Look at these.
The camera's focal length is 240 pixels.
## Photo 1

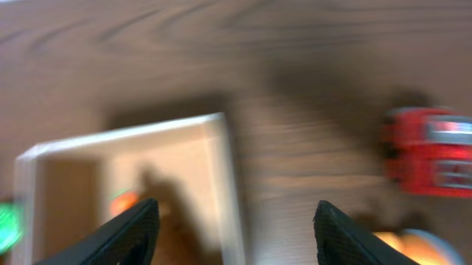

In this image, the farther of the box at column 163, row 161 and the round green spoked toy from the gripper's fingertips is the round green spoked toy.
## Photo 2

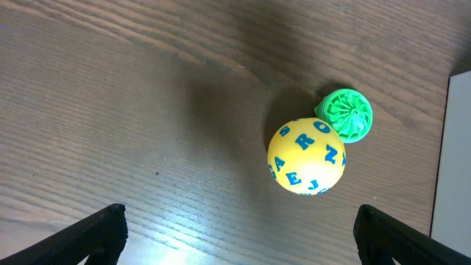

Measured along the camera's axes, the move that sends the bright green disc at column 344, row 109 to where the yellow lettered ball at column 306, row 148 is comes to 1.8 in left, 1.3 in down and 1.5 in back.
